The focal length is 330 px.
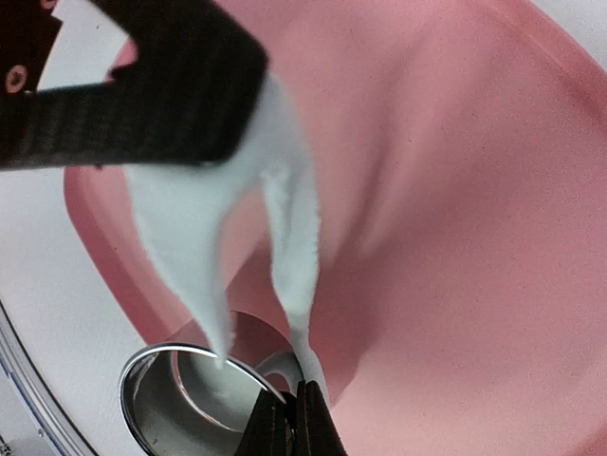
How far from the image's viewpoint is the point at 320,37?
115 millimetres

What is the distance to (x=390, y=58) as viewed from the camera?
10.7 cm

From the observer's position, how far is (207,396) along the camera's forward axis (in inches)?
4.38

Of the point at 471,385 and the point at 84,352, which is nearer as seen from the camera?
the point at 471,385

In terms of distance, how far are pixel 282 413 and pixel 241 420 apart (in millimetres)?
46

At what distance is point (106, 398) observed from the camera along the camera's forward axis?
19.7cm

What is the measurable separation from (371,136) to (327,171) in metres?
0.021

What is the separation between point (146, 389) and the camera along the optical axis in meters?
0.097

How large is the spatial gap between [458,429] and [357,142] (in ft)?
0.410

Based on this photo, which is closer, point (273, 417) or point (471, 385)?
point (273, 417)

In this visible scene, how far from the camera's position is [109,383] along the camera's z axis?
7.53 inches

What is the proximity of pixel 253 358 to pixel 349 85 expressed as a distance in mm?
99

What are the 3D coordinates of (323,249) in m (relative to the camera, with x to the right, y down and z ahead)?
(0.010, 0.008, 0.123)

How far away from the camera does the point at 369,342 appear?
12.0 cm

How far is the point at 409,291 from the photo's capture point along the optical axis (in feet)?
0.369

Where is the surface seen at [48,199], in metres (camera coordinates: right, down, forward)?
(-0.188, -0.023, 0.198)

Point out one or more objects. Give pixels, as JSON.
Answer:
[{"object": "ring cutter", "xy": [142, 380]}]

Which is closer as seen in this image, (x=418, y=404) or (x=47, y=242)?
(x=418, y=404)
